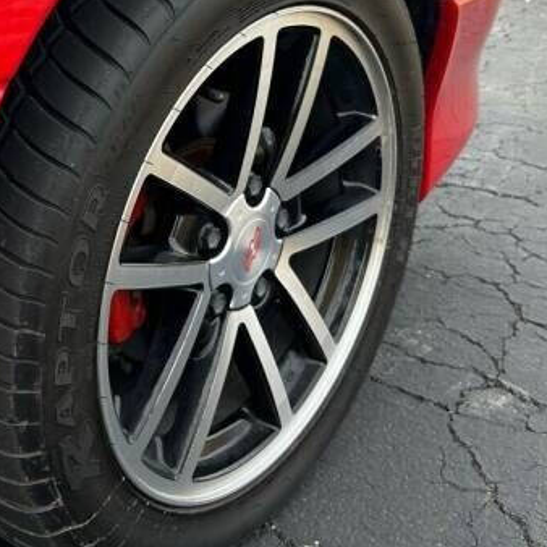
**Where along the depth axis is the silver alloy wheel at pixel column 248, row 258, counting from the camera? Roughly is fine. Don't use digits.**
One hundred sixteen centimetres.

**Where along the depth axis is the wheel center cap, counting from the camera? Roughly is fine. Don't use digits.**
One hundred sixteen centimetres.

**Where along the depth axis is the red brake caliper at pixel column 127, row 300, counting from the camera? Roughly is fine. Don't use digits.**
One hundred fifteen centimetres.

